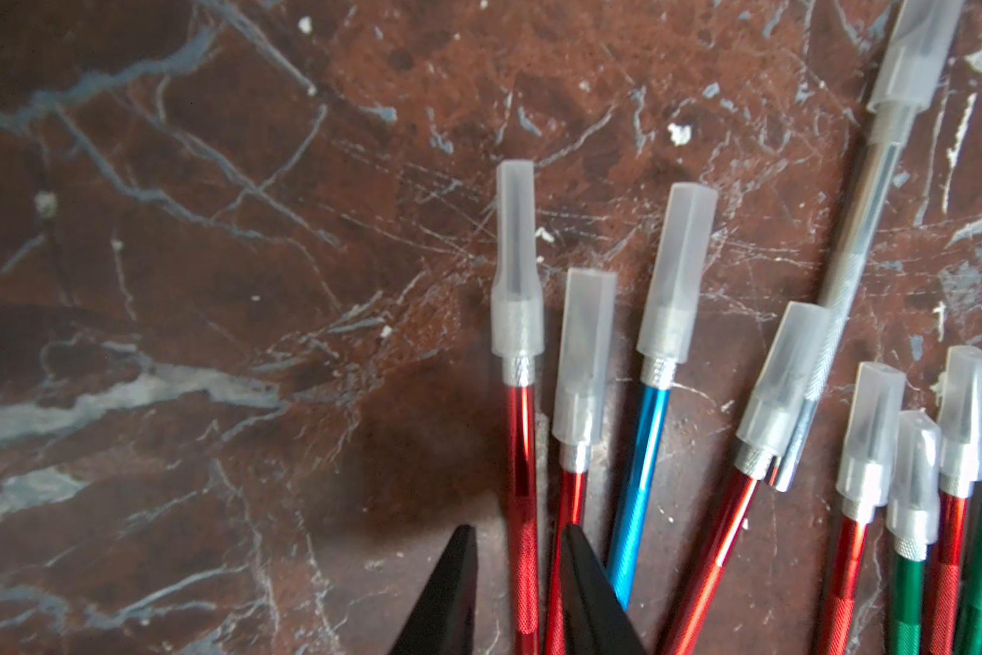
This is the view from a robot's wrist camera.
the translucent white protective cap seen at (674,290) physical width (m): 0.011
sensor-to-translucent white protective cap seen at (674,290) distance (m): 0.098
